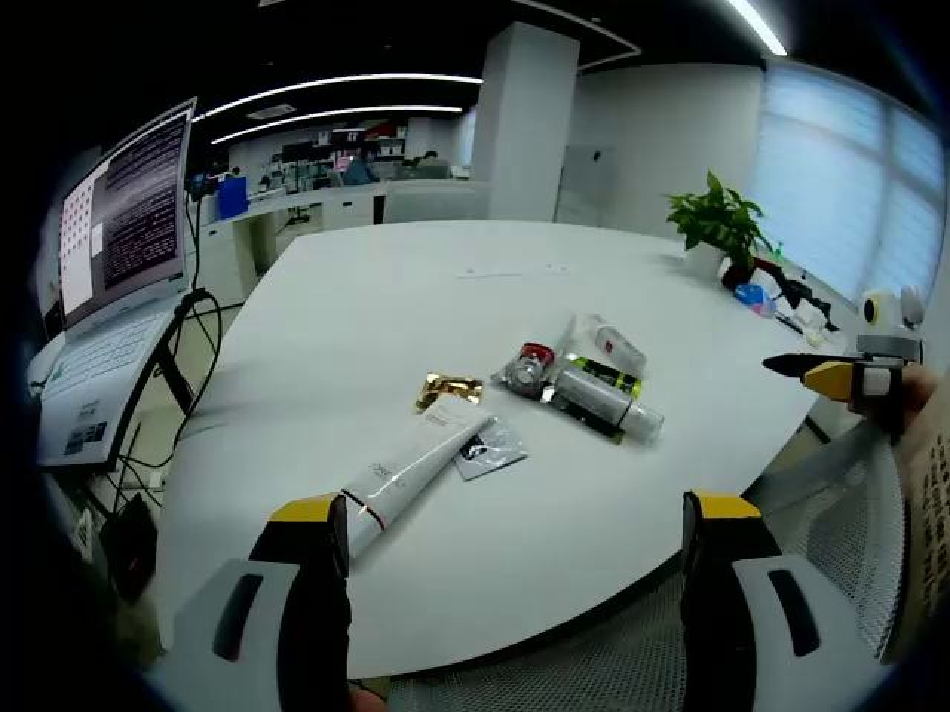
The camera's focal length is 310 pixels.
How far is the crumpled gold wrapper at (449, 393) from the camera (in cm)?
33.5
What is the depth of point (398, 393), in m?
0.324
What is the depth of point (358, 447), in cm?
26.0
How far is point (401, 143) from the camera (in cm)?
491.5
